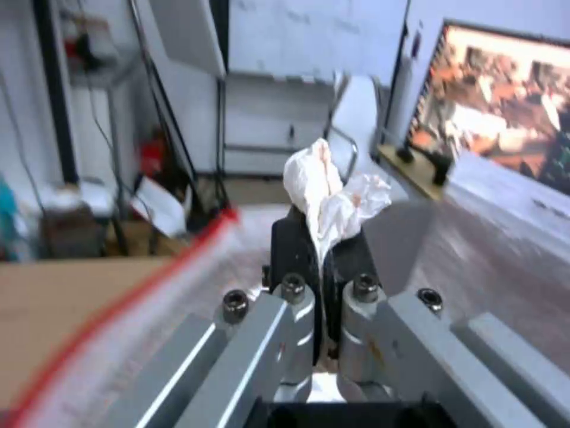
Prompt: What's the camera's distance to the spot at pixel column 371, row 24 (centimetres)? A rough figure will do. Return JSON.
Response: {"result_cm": 275}

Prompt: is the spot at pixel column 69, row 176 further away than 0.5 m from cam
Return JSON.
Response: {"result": true}

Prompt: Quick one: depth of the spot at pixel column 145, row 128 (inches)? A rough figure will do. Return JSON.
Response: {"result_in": 100}

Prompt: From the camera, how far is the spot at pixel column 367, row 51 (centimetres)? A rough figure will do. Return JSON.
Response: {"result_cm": 282}

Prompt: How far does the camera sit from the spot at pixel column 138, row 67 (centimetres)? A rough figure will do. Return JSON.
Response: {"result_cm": 212}

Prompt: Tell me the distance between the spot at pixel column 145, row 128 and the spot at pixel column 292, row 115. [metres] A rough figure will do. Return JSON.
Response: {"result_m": 1.38}

